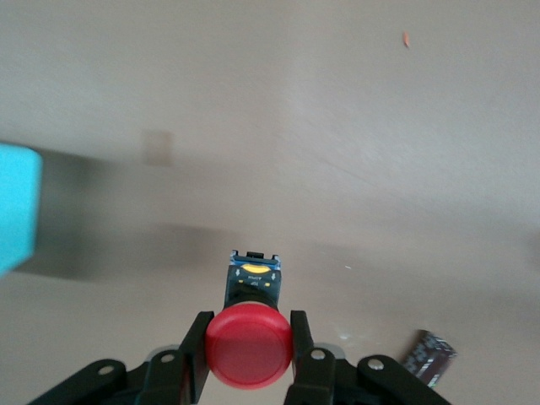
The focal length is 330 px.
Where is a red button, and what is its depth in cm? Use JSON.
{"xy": [248, 337], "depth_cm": 13.4}
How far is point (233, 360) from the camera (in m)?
0.134
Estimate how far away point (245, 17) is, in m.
0.263
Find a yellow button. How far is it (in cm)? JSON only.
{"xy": [254, 269], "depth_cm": 17.0}
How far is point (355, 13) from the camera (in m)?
0.269
